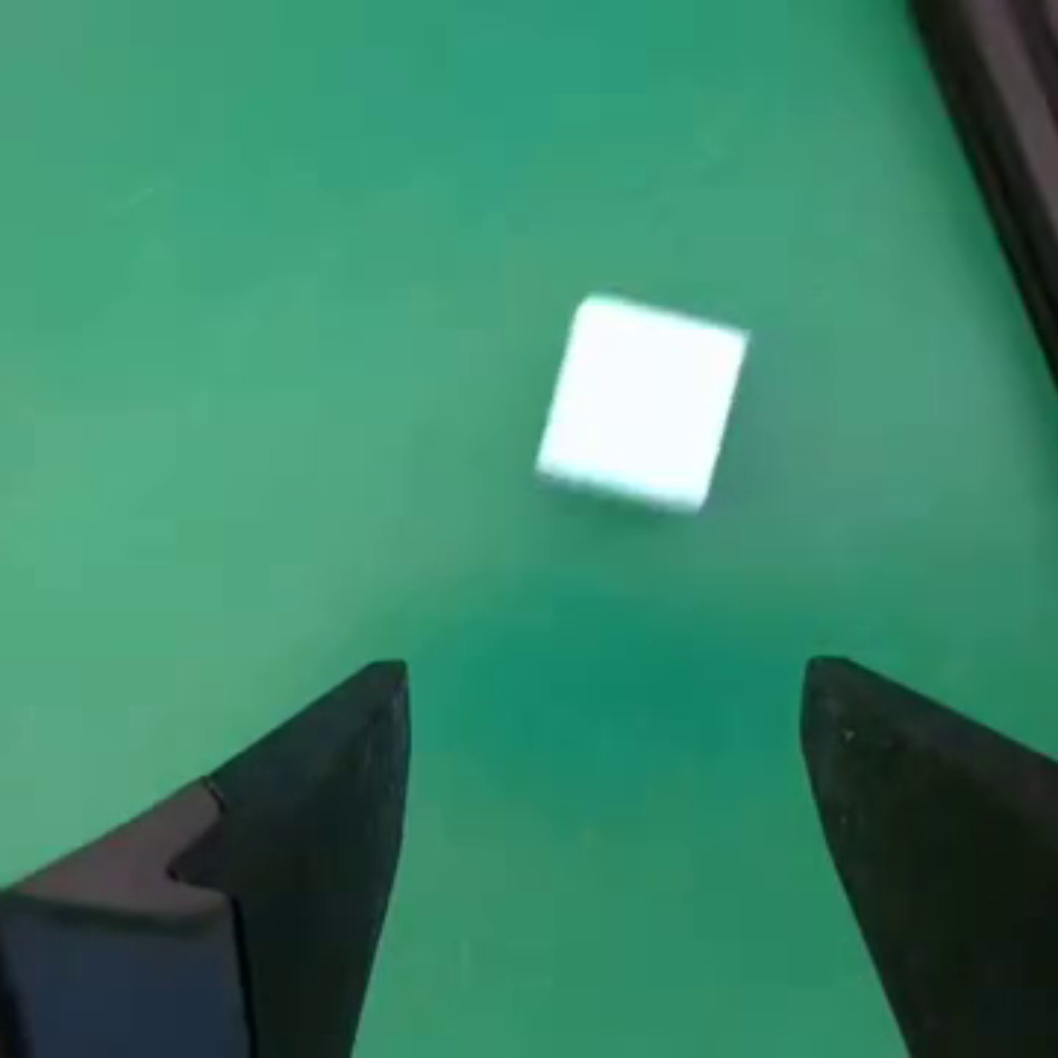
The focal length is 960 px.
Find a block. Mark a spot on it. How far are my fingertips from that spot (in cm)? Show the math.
Where the fingertips would meet: pixel (601, 696), depth: about 10.9 cm
Block: pixel (653, 362), depth: about 17.3 cm
Forward = object depth - fingertip depth = 17.3 - 10.9 = 6.4 cm
Right of the fingertips: about 1.6 cm
Down from the fingertips: about -5.0 cm
Total distance = sqrt(forward^2 + right^2 + down^2) = sqrt(6.4^2 + 1.6^2 + (-5.0)^2) = 8.3 cm
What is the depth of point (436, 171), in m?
0.192
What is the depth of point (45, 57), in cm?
19.7
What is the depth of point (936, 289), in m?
0.185
